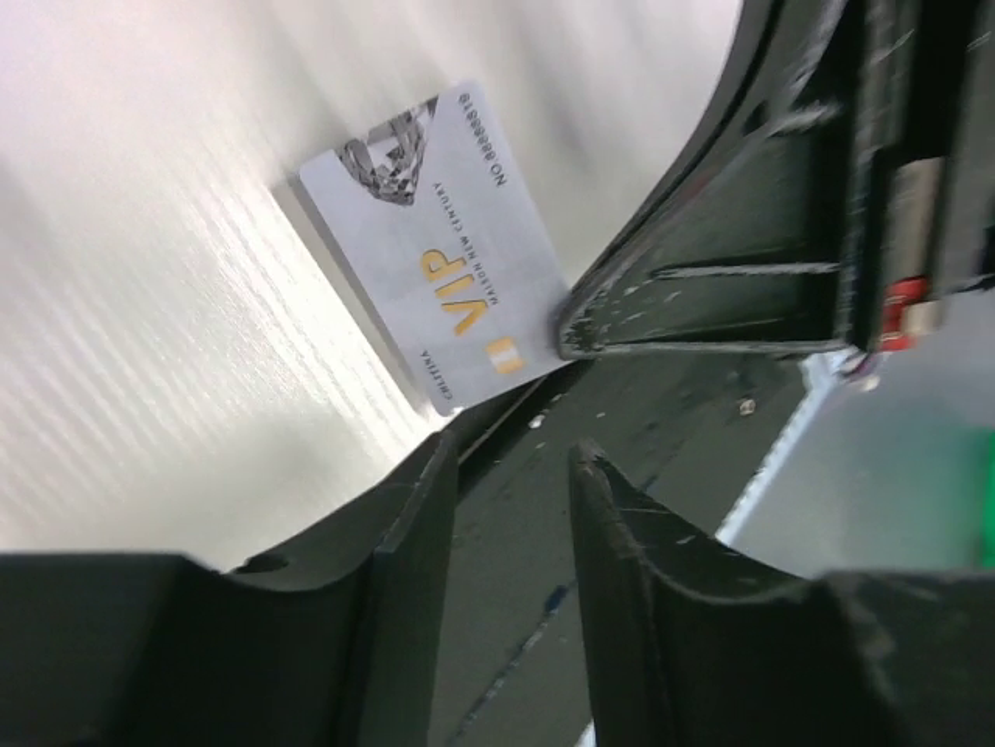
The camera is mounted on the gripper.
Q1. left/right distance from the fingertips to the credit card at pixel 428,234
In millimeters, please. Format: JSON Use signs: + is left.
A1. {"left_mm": 23}

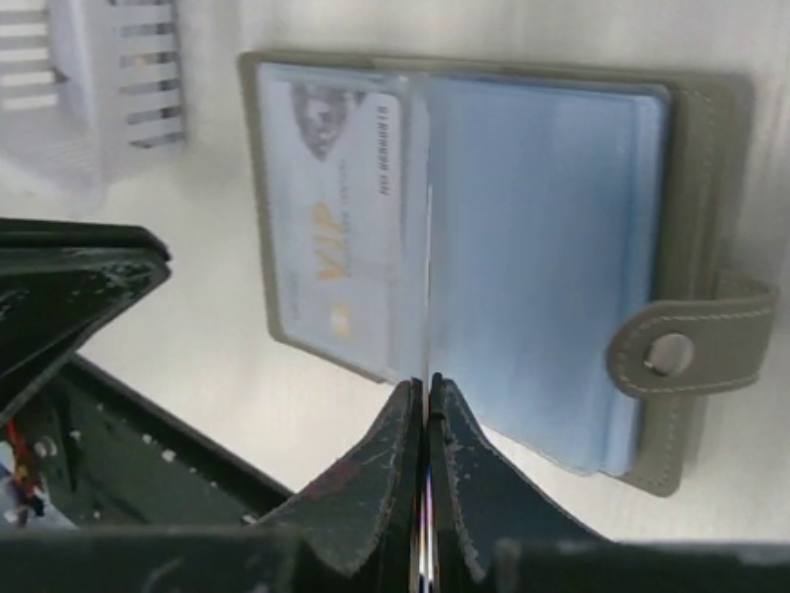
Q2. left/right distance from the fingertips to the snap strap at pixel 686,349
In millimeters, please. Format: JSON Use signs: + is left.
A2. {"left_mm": -54}

